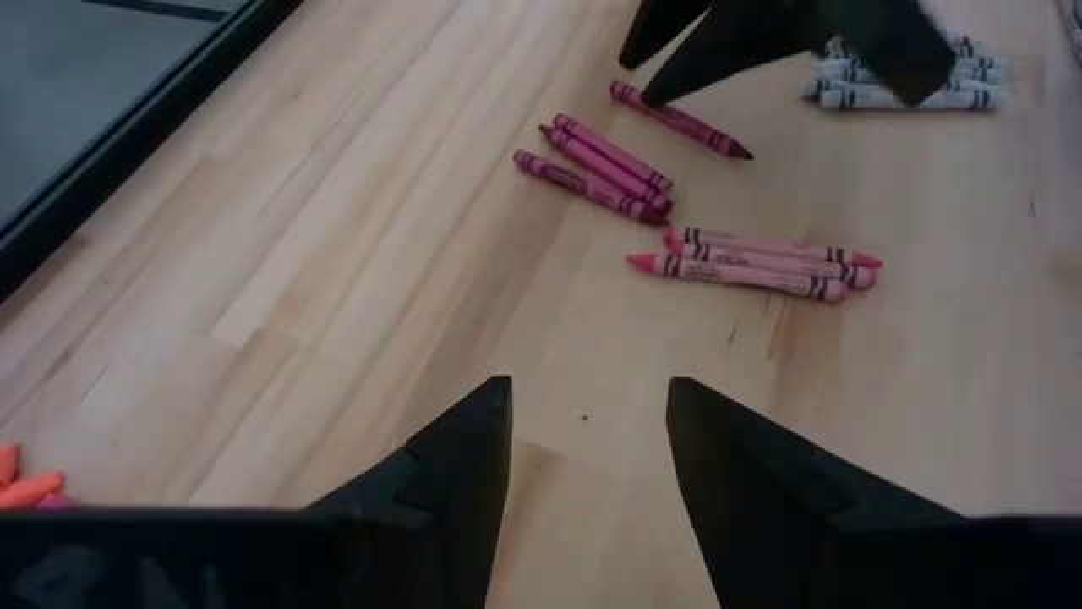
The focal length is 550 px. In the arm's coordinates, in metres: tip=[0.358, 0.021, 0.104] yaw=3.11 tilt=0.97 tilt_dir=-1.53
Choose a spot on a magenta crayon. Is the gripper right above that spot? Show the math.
Magenta crayon: pixel (666, 115)
Going straight down, the gripper lands at: (606, 532)
Offset right in the image ≈ 0.046 m
Offset up in the image ≈ 0.208 m
Image right, in the arm's axes = (cos(yaw), sin(yaw)) = (cos(3.11), sin(3.11)) = (-1.000, 0.032)
Image up, in the arm's axes = (-sin(yaw), cos(yaw)) = (-0.032, -1.000)
Move = offset right * image right + offset up * image up = 0.046 * (-1.000, 0.032) + 0.208 * (-0.032, -1.000) = (-0.053, -0.207) m
Goal = tip + move = (0.358, 0.021) + (-0.053, -0.207) = (0.305, -0.186) m
Length of the move = sqrt((-0.053)^2 + (-0.207)^2) = 0.214 m
Lined up (within 0.02 m)? 0.214 >= 0.02, so no
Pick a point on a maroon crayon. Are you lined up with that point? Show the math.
Maroon crayon: pixel (580, 153)
Going straight down, the gripper lands at: (606, 532)
Offset right in the image ≈ -0.001 m
Offset up in the image ≈ 0.184 m
Image right, in the arm's axes = (cos(yaw), sin(yaw)) = (cos(3.11), sin(3.11)) = (-1.000, 0.032)
Image up, in the arm's axes = (-sin(yaw), cos(yaw)) = (-0.032, -1.000)
Move = offset right * image right + offset up * image up = -0.001 * (-1.000, 0.032) + 0.184 * (-0.032, -1.000) = (-0.005, -0.184) m
Goal = tip + move = (0.358, 0.021) + (-0.005, -0.184) = (0.353, -0.163) m
Length of the move = sqrt((-0.005)^2 + (-0.184)^2) = 0.184 m
Lined up (within 0.02 m)? 0.184 >= 0.02, so no
